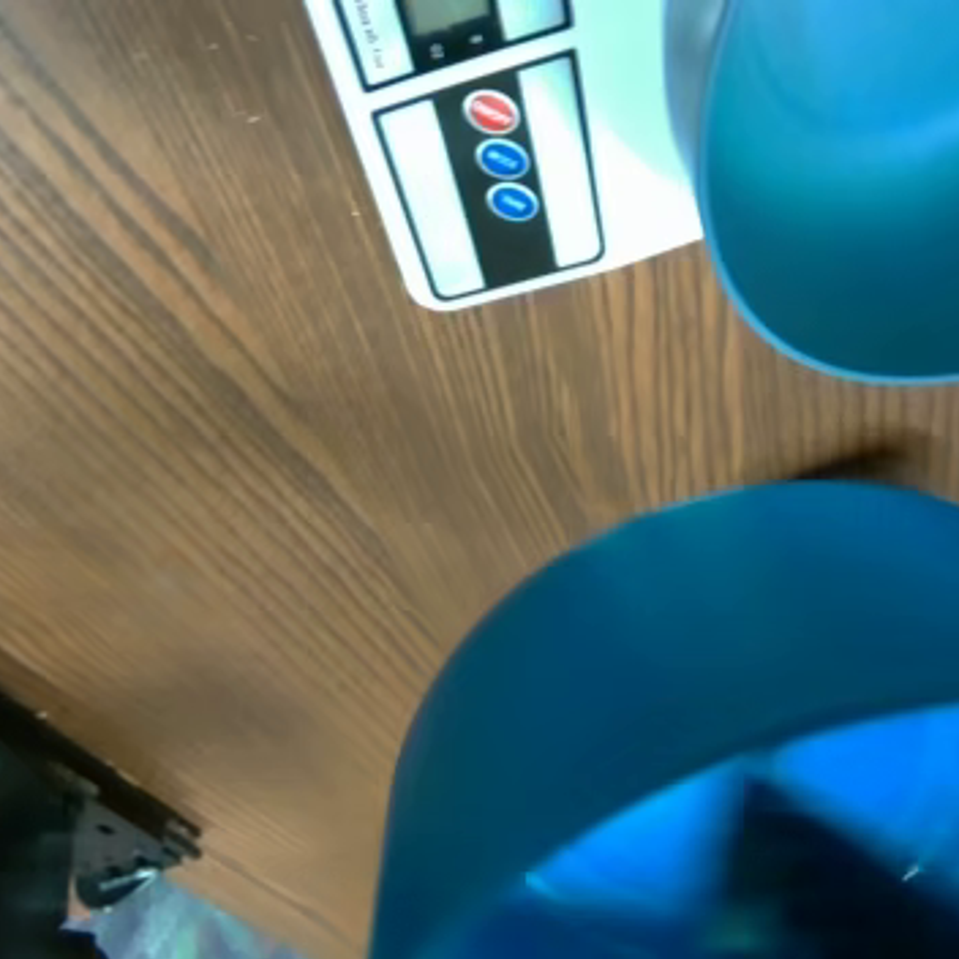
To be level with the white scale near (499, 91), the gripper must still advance 188 mm.
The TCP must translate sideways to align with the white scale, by 27 mm to the right.
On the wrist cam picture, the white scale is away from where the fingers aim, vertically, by 65 mm up.
